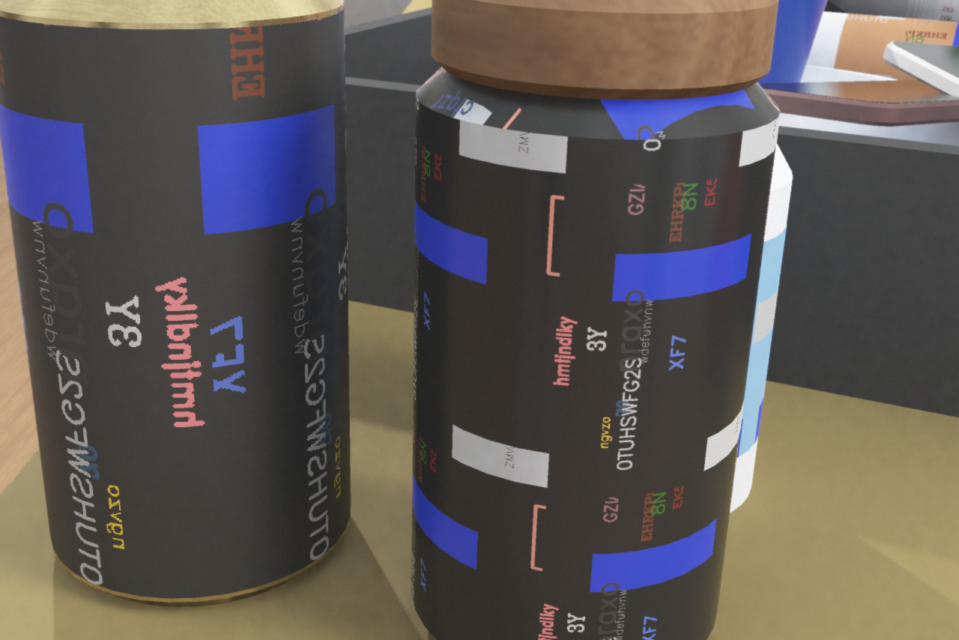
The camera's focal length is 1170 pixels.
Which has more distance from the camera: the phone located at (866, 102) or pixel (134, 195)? Probably the phone located at (866, 102).
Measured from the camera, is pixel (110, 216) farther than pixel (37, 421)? No.
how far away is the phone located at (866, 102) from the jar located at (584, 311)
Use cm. My estimate is 26.5 cm.
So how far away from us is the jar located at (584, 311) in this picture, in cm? Close to 18.4 cm.
